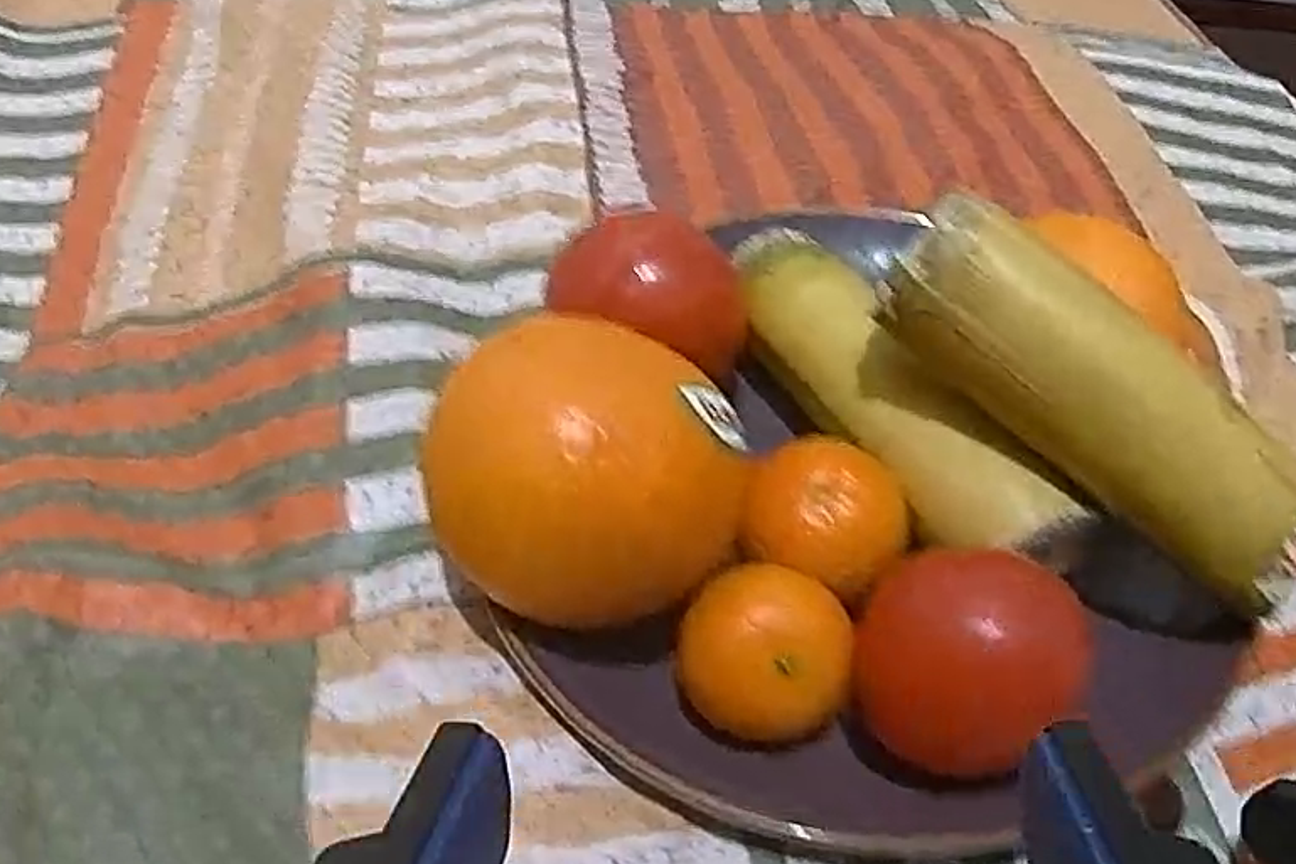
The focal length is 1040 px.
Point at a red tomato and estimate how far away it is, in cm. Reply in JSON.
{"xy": [978, 650], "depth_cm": 18.1}
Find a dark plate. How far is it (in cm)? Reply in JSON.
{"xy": [836, 794], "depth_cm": 19.4}
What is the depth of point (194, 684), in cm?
19.7
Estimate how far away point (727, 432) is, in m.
0.202
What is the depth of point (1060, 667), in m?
0.186
